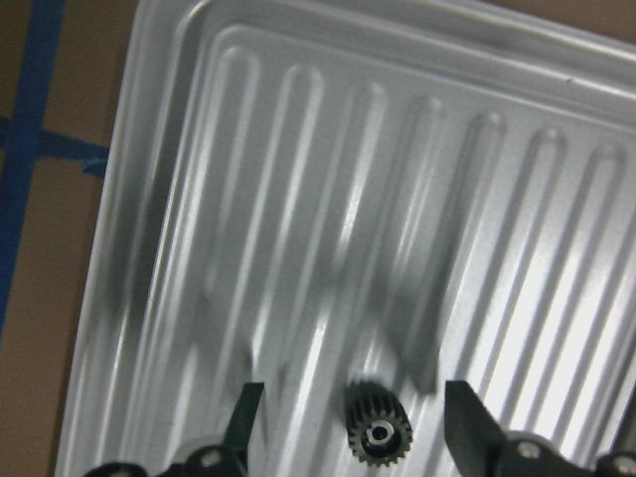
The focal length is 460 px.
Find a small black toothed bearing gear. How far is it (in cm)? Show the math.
Pixel: (379, 426)
Opposite edges: (348, 432), (410, 423)
Apparent span = √((410 − 348)² + (432 − 423)²) = 63 px
Physical span ≈ 2.0 cm
Distance from the camera = focal length × physical span / apparent span = 460 × 2.0 / 63 = 14.6 cm
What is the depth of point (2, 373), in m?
0.159
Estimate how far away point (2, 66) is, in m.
0.144
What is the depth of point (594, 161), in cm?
14.8
